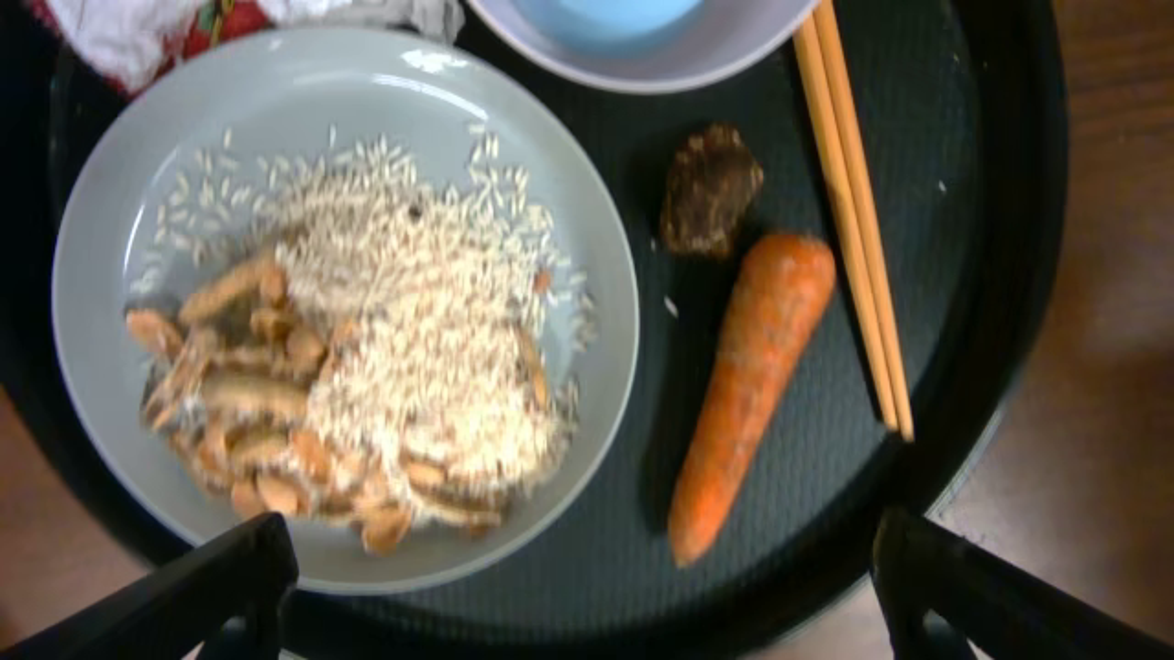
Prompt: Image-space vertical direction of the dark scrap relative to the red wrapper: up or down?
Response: down

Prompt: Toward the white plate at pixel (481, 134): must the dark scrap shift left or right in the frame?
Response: left

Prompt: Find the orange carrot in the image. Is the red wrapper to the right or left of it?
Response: left

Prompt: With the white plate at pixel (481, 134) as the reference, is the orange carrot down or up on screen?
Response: down

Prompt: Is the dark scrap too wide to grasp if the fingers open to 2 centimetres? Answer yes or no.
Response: yes

